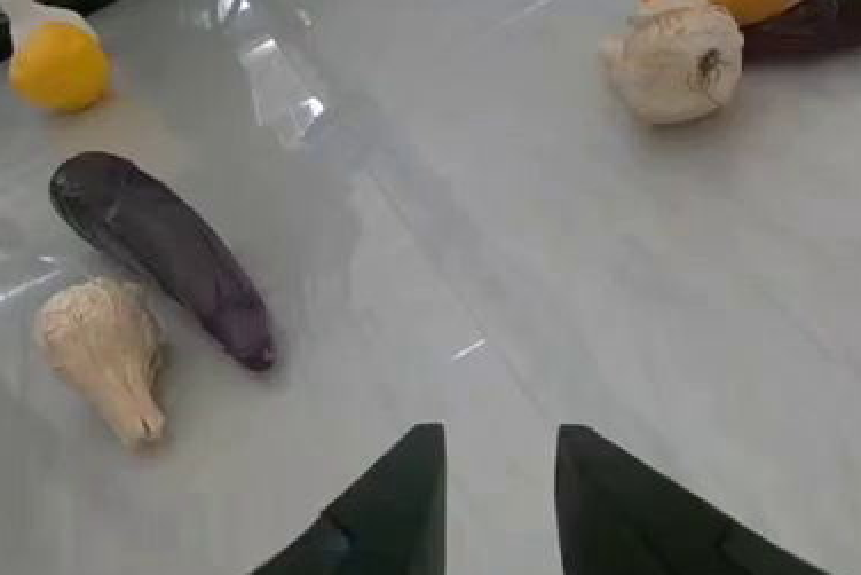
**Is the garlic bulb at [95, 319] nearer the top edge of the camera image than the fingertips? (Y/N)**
Y.

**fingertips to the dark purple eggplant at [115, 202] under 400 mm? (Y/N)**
Y.

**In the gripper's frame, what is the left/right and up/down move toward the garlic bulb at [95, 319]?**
Left 124 mm, then down 29 mm.

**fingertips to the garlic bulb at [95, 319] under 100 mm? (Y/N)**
N.

